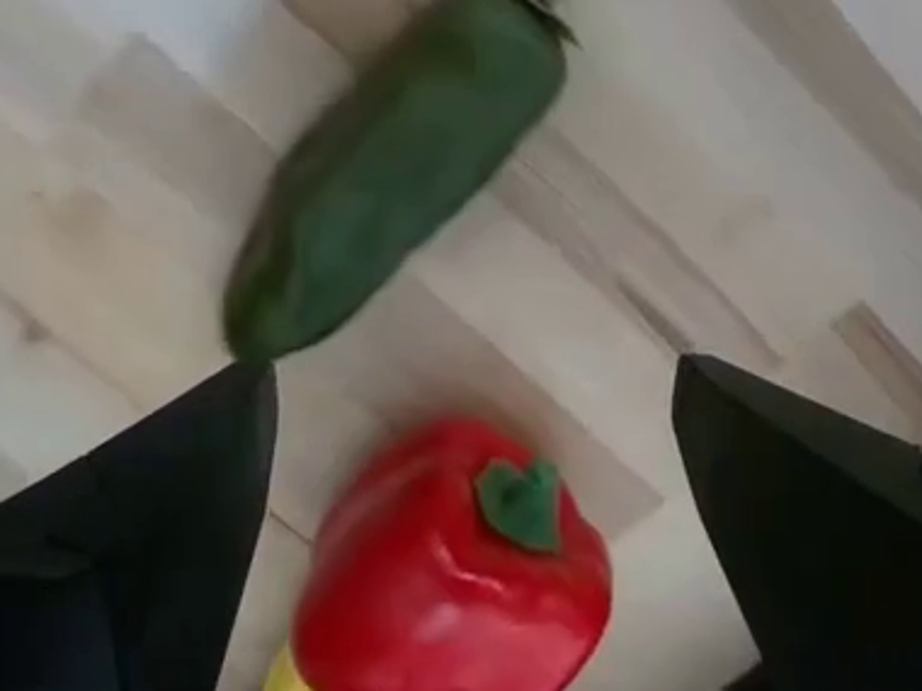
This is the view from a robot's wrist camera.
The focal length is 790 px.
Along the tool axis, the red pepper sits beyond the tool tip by 5 centimetres.
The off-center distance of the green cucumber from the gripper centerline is 2 centimetres left.
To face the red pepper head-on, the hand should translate 0 centimetres left and 8 centimetres down.
